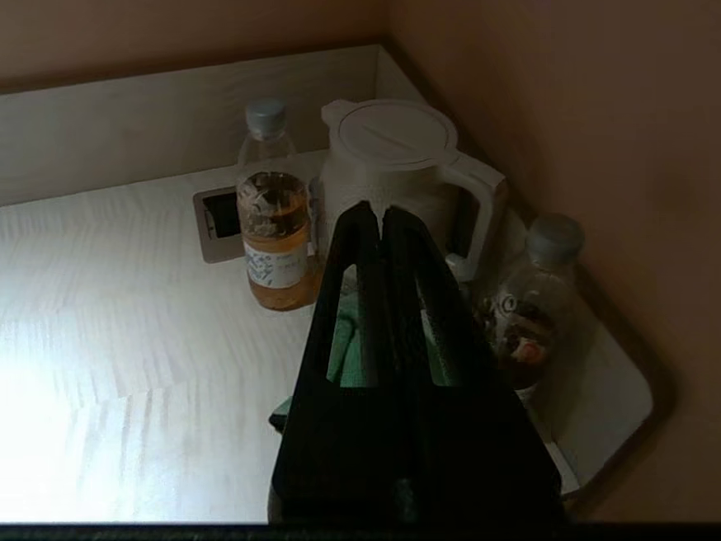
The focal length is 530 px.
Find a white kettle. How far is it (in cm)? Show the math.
Location: (396, 164)
Endpoints: (324, 164), (503, 207)
Size in pixels = √((503 − 324)² + (207 − 164)²) = 184 px
Real size ≈ 16.4 cm
Distance = focal length × real size ÷ size in pixels = 530 × 16.4 ÷ 184 = 47.2 cm
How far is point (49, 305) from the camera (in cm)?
56.6
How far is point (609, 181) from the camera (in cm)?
36.5
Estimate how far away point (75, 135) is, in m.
0.637
